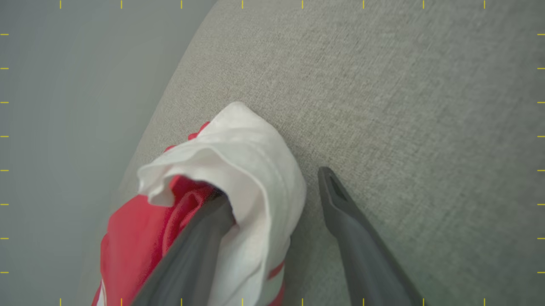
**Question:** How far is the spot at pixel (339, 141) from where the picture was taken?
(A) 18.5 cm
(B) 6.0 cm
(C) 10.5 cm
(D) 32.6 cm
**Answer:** C

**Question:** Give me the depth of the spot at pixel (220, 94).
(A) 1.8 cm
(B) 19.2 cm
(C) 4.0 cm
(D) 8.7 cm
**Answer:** B

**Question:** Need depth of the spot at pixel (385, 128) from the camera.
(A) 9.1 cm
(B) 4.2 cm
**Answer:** A

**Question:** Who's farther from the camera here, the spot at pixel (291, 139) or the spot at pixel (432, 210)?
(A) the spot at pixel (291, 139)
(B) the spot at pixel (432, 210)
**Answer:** A

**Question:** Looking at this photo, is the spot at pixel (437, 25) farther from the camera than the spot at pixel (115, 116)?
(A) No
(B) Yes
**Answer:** A

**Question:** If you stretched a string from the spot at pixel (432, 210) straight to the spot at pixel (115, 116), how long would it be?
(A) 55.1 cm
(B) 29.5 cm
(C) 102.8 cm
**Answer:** A

